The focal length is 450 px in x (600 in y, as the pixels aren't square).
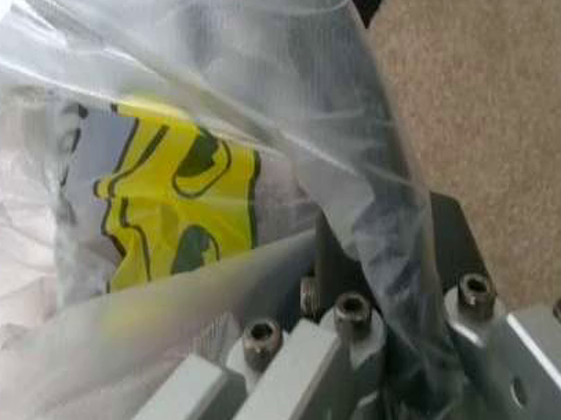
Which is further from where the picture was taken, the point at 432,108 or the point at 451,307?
the point at 432,108

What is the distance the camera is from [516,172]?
15.22 inches

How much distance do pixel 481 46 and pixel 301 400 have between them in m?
0.425

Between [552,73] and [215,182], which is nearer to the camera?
[215,182]

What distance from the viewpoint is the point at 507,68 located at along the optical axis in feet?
1.304

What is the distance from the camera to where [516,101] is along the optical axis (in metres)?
0.390

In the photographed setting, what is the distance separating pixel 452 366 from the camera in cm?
8.8

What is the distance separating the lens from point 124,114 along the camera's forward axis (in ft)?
0.483

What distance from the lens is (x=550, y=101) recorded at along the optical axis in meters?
0.366

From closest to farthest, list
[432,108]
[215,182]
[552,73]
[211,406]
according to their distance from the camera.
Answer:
[211,406] < [215,182] < [552,73] < [432,108]

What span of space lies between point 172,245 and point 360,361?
7.5 cm

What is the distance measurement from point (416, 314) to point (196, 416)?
0.147 feet

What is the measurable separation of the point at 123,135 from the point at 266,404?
10.0 centimetres

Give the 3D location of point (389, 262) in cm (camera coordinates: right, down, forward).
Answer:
(2.3, 0.8, 9.3)

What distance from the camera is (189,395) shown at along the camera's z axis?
0.075m

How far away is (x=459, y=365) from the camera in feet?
0.287

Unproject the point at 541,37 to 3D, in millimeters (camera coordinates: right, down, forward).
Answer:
(236, -117, 375)

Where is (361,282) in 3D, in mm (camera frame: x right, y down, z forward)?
(18, 12, 97)

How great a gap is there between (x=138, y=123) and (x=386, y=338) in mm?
96

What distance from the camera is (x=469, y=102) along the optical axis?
426 mm

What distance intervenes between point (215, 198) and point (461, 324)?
0.079 metres

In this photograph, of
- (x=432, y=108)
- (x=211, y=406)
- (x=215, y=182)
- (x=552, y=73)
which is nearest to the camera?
(x=211, y=406)
